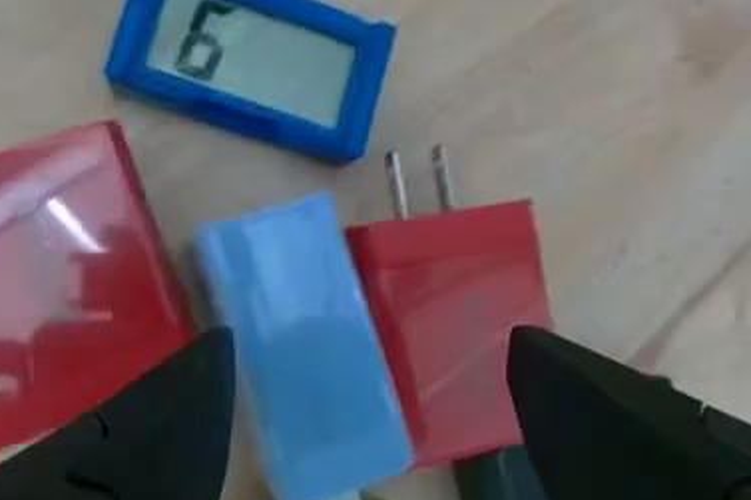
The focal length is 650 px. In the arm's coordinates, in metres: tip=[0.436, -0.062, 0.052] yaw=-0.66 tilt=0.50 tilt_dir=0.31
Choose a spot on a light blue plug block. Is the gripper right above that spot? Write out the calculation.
Light blue plug block: at (315, 381)
Where the gripper would land: (352, 344)
Error right in the image ≈ -0.006 m
Error up in the image ≈ -0.006 m
Image right, in the arm's axes = (cos(yaw), sin(yaw)) = (cos(-0.66), sin(-0.66)) = (0.790, -0.613)
Image up, in the arm's axes = (-sin(yaw), cos(yaw)) = (0.613, 0.790)
Move = error right · image right + error up · image up = -0.006 · (0.790, -0.613) + (-0.006) · (0.613, 0.790) = (-0.008, -0.001) m
Target = tip + move = (0.436, -0.062) + (-0.008, -0.001) = (0.428, -0.063) m
Length of the move = √((-0.008)² + (-0.001)²) = 0.008 m
Lined up (within 0.02 m)? 0.008 < 0.02, so yes
